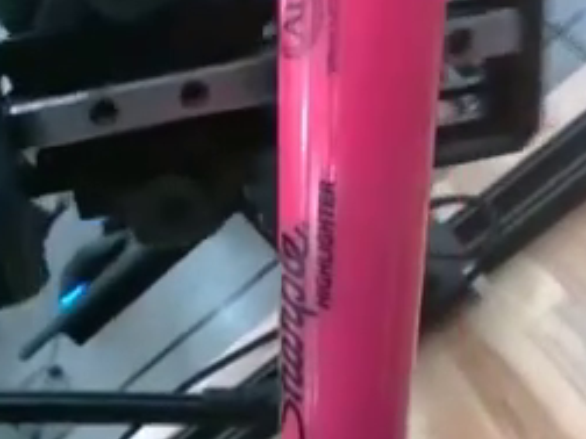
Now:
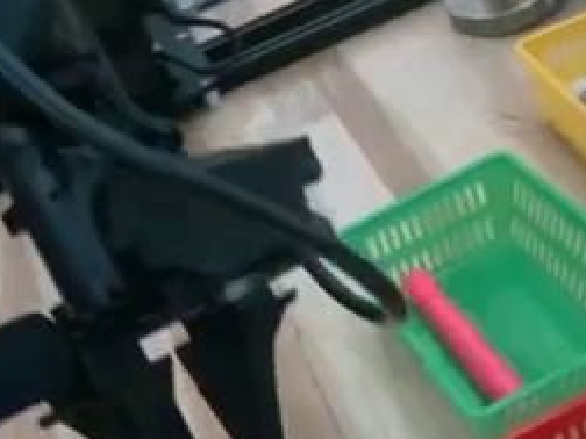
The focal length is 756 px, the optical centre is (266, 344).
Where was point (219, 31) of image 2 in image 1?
[461, 204]
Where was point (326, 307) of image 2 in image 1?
out of view
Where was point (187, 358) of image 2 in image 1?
out of view
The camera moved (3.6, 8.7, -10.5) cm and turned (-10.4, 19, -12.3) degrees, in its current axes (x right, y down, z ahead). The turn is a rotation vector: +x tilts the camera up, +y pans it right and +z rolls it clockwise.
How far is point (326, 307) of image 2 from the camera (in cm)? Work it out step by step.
Same point in image 1: out of view, so can't triangulate
Depth by eye ≈ 46.9 cm
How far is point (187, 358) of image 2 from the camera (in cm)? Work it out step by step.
Same point in image 1: out of view, so can't triangulate
Depth by eye ≈ 31.9 cm
